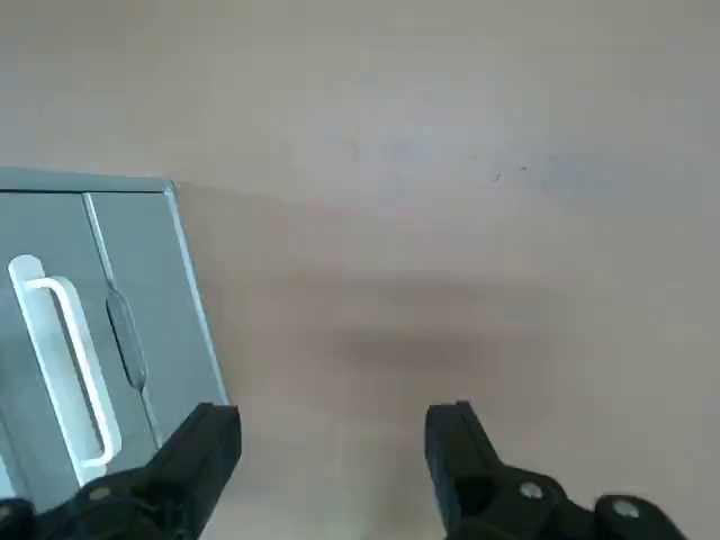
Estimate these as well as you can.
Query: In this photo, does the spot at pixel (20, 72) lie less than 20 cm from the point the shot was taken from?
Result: no
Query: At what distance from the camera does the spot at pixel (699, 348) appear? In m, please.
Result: 0.562 m
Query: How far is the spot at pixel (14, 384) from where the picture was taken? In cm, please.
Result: 32.5 cm
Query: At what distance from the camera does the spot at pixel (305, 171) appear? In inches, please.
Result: 22.4 in
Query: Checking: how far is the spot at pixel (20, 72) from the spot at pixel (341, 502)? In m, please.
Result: 0.749 m
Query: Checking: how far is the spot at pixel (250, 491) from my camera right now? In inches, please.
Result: 26.0 in
